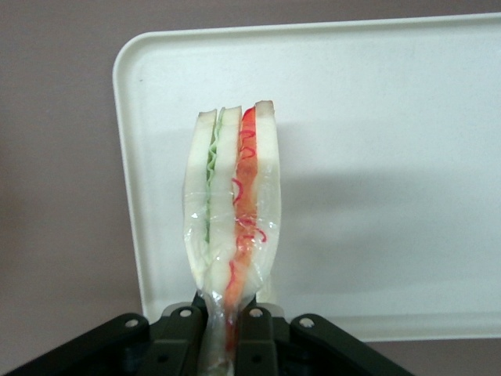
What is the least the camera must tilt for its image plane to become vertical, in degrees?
79
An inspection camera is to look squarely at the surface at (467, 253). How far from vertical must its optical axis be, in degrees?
0
